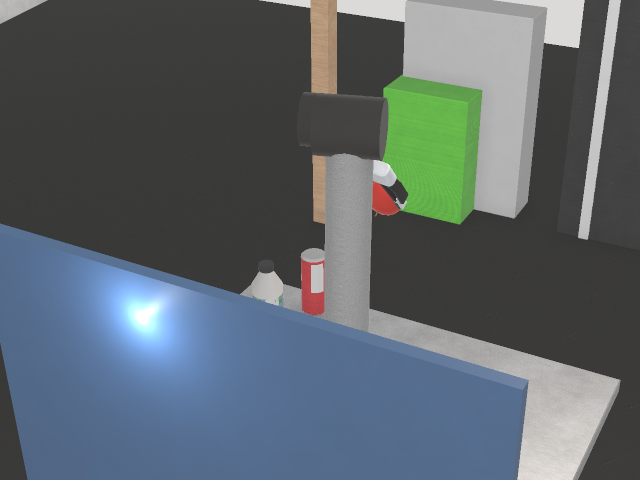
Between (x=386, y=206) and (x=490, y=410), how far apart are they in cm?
73.0

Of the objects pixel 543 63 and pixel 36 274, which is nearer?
pixel 36 274

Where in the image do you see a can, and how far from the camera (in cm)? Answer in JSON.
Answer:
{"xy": [313, 281], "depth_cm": 203.2}

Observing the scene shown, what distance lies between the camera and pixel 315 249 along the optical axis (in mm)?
2046

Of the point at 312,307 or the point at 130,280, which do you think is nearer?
the point at 130,280

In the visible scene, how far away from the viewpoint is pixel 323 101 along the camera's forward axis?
1.358 m

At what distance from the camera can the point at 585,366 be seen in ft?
10.930

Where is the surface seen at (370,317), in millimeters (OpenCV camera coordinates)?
(102, 157, 2050)

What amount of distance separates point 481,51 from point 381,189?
2304 mm

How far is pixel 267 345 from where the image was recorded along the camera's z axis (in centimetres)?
126.4

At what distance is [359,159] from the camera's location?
4.501 ft

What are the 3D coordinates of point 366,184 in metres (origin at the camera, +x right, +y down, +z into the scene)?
(0.064, -0.076, 1.395)

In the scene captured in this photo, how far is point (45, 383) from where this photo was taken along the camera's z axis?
1.531 m

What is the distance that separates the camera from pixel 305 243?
13.328 feet

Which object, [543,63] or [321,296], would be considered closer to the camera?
[321,296]

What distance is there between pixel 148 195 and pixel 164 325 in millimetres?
3169

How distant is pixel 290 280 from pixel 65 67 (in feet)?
8.996

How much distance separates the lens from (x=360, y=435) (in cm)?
125.4
